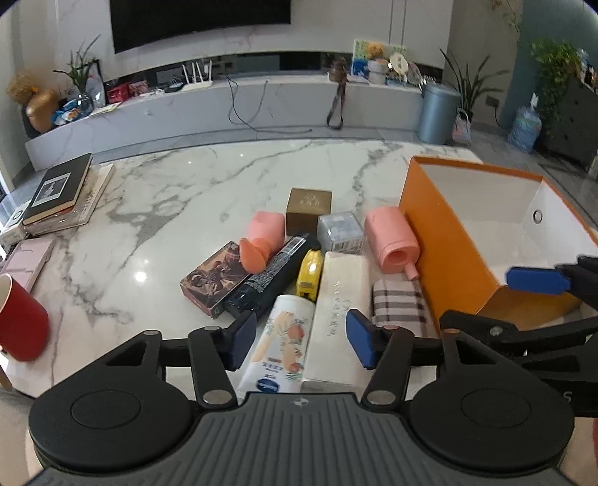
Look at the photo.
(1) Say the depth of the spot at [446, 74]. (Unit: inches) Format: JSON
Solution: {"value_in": 63.9}
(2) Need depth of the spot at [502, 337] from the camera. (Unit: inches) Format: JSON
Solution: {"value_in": 3.9}
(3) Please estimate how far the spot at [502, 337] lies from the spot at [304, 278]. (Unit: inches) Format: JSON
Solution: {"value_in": 7.7}
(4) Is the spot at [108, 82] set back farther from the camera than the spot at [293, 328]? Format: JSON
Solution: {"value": true}
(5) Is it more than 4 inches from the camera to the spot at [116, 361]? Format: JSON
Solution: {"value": false}
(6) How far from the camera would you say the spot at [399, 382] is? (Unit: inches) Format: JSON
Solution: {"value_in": 2.6}
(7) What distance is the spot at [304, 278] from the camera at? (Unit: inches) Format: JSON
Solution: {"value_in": 10.7}
